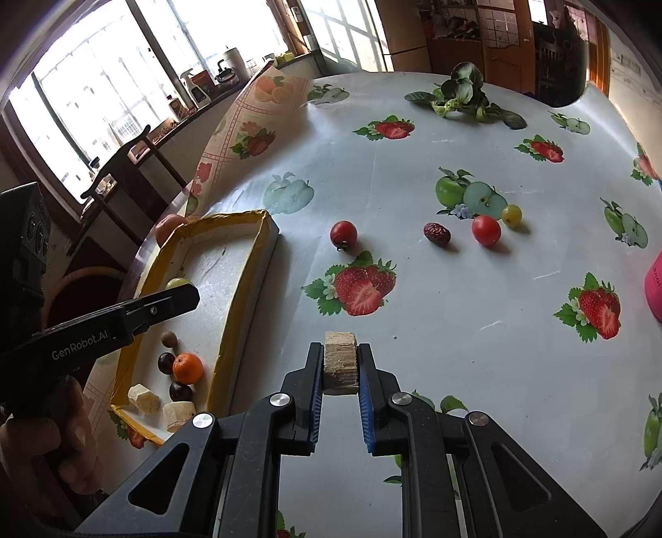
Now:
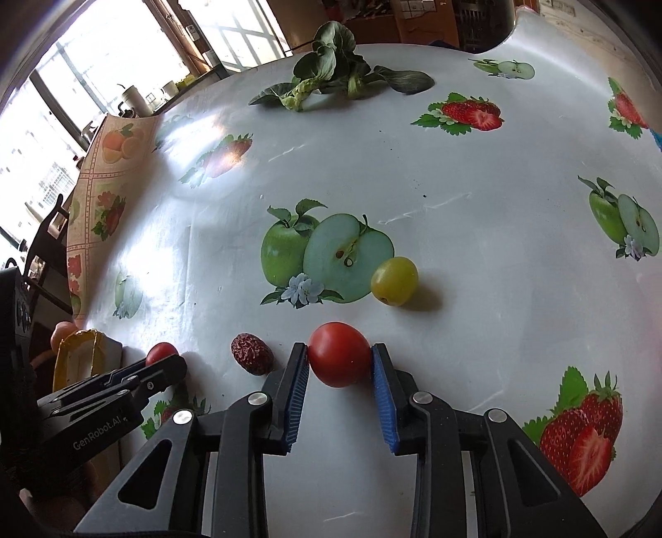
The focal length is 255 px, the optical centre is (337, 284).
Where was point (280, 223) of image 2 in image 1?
[447, 177]
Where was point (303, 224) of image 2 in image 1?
[462, 181]
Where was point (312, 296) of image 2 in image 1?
[469, 215]
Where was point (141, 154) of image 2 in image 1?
[291, 103]
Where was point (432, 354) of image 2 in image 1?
[527, 250]
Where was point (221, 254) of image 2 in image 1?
[403, 184]
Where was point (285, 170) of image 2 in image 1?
[444, 151]
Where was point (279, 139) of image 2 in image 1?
[435, 131]
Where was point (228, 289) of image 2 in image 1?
[411, 202]
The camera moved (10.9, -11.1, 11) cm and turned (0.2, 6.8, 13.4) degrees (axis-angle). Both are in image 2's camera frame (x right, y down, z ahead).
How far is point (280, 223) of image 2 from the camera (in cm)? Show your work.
Same point in image 1: (447, 177)
Lens distortion: too large to triangulate
Depth ≈ 17.8 cm
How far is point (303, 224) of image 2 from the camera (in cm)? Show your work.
Same point in image 1: (462, 181)
Lens distortion: too large to triangulate
Depth ≈ 17.3 cm
